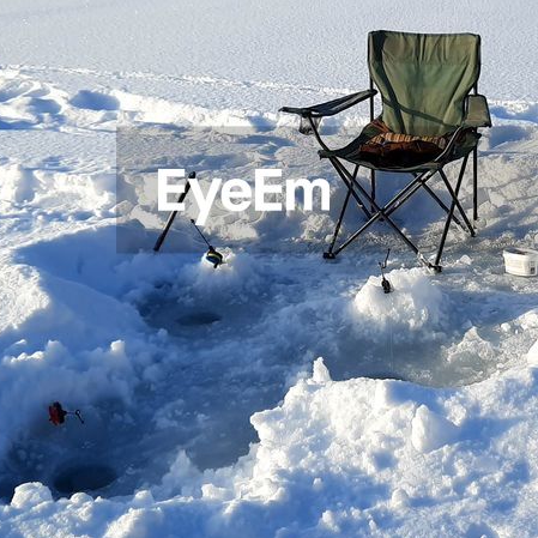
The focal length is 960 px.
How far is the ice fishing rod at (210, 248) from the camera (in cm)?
353.3
